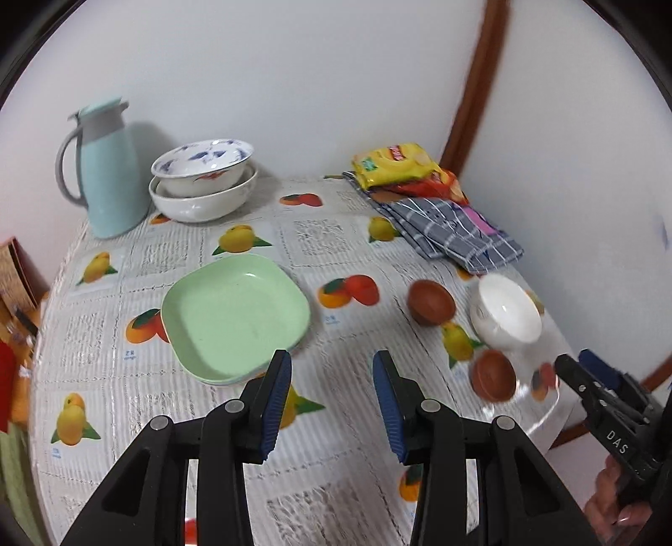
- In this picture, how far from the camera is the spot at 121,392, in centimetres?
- 18.9 cm
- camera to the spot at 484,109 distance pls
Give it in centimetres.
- 50.5 cm
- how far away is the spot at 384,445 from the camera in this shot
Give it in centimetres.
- 21.4 cm
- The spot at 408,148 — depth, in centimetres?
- 49.3 cm
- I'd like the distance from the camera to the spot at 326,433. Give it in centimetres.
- 21.6 cm
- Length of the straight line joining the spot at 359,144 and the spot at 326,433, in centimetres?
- 61.0 cm
